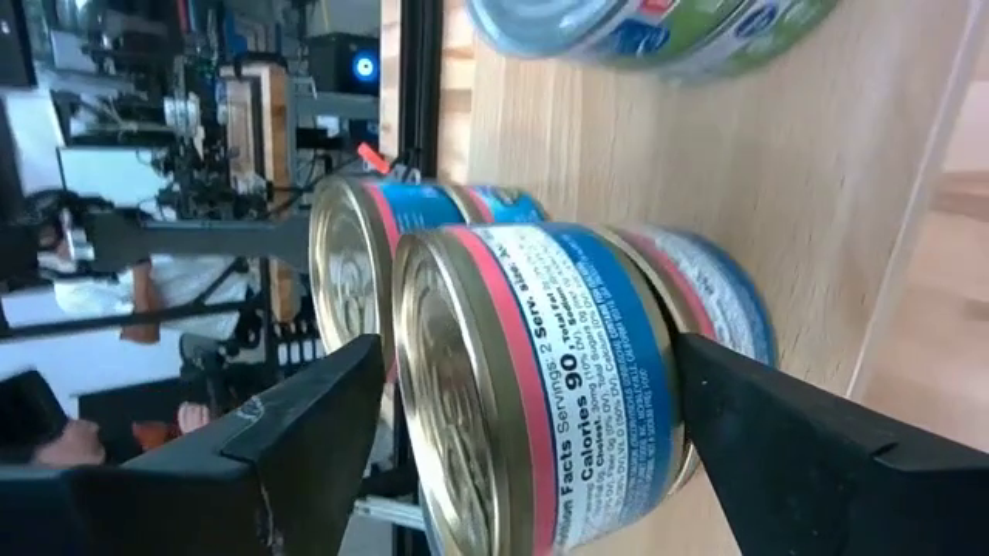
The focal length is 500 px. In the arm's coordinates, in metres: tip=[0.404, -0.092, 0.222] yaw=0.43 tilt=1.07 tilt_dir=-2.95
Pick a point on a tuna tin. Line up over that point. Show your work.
Tuna tin: pixel (536, 371)
Spot straight below the gripper: (960, 280)
Offset right in the image ≈ 0.008 m (as if seen from straight overhead; perspective puts the point's pixel left of the landing spot)
Offset up in the image ≈ 0.002 m
Image right, in the arm's axes = (cos(yaw), sin(yaw)) = (cos(0.43), sin(0.43)) = (0.909, 0.417)
Image up, in the arm's axes = (-sin(yaw), cos(yaw)) = (-0.417, 0.909)
Move = offset right × image right + offset up × image up = 0.008 × (0.909, 0.417) + 0.002 × (-0.417, 0.909) = (0.006, 0.005) m
New position = tip + move = (0.404, -0.092) + (0.006, 0.005) = (0.410, -0.087) m
Distance to move = √(0.006² + 0.005²) = 0.008 m
Lined up to begin with (within 0.02 m)? 0.008 < 0.02, so yes
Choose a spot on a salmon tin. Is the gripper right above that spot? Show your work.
Salmon tin: pixel (626, 33)
Spot straight below the gripper: (960, 280)
Offset right in the image ≈ 0.000 m
Offset up in the image ≈ 0.072 m
Image right, in the arm's axes = (cos(yaw), sin(yaw)) = (cos(0.43), sin(0.43)) = (0.909, 0.417)
Image up, in the arm's axes = (-sin(yaw), cos(yaw)) = (-0.417, 0.909)
Move = offset right × image right + offset up × image up = 0.000 × (0.909, 0.417) + 0.072 × (-0.417, 0.909) = (-0.030, 0.065) m
New position = tip + move = (0.404, -0.092) + (-0.030, 0.065) = (0.374, -0.027) m
Distance to move = √((-0.030)² + 0.065²) = 0.072 m
Lined up (within 0.02 m)? 0.072 ≥ 0.02, so no
